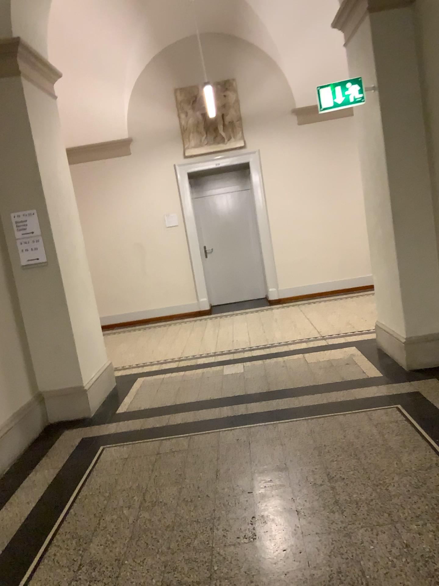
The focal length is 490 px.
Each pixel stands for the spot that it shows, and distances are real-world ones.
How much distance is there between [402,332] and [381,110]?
1745 millimetres

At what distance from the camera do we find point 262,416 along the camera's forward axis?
3.44 meters

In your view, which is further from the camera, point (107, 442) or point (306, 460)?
point (107, 442)

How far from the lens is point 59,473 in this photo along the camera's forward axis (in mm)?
3004

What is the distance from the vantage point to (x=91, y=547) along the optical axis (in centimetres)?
226

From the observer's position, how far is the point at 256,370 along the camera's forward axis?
4453 millimetres

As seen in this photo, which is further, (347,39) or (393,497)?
(347,39)

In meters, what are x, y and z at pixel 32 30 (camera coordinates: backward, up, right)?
(-4.04, 2.13, -1.55)

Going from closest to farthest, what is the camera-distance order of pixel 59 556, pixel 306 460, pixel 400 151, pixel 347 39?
1. pixel 59 556
2. pixel 306 460
3. pixel 400 151
4. pixel 347 39

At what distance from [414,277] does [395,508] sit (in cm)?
208

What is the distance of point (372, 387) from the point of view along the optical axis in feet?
12.0

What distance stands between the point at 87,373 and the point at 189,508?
2104mm

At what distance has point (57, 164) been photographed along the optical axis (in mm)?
4180

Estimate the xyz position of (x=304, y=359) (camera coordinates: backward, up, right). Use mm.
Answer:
(-4559, -681, 802)

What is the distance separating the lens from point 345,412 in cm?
330

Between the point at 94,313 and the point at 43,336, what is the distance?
27.7 inches

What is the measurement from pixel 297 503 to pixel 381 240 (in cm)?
252

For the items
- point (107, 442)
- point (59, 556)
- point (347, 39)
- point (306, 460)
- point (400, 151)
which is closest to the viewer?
point (59, 556)

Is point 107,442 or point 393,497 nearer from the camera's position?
point 393,497

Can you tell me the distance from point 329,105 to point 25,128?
245cm

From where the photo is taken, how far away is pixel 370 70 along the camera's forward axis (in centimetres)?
386

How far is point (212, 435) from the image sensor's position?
3.26 metres

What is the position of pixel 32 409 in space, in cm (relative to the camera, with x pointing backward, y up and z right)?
(-385, -97, -147)
